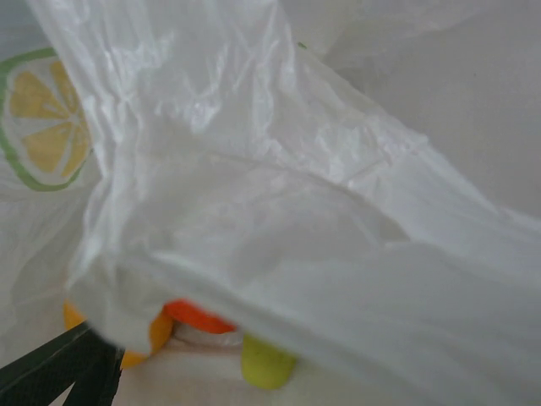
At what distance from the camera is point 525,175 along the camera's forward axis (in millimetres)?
220

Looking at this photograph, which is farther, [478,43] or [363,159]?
[478,43]

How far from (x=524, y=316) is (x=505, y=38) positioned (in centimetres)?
24.7

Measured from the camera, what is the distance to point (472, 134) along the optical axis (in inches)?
9.91

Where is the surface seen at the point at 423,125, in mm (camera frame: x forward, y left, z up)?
(270, -123, 64)

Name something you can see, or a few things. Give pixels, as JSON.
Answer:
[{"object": "yellow-green fruit", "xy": [268, 364]}]

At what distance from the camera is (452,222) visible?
0.726 feet

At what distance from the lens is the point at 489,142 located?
243mm

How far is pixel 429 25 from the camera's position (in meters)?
0.315

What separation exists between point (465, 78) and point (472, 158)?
0.282ft

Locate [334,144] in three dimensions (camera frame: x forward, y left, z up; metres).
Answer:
(0.248, -0.045, 0.044)

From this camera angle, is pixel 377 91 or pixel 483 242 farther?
pixel 377 91

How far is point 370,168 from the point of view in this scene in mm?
244

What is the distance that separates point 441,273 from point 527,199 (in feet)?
0.251

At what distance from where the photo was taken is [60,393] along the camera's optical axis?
67mm

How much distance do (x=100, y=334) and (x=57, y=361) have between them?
15 millimetres

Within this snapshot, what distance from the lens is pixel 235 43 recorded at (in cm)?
24.4

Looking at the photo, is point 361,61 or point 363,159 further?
point 361,61
